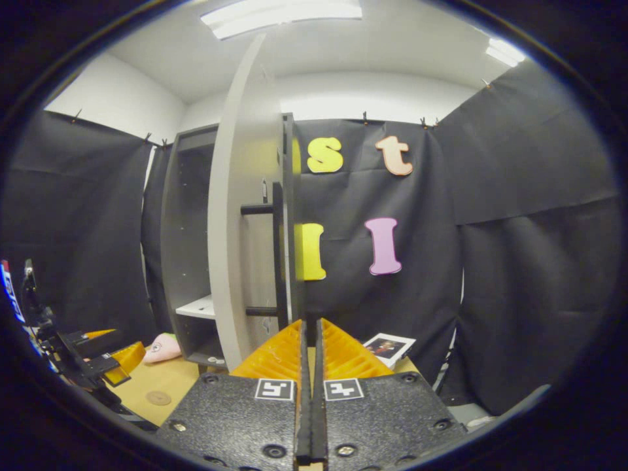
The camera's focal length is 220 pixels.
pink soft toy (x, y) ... 162,348
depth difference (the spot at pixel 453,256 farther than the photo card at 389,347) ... 23.8 centimeters
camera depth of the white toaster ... not in frame
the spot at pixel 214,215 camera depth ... 12.0 centimeters
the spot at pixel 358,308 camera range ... 90.0 centimeters
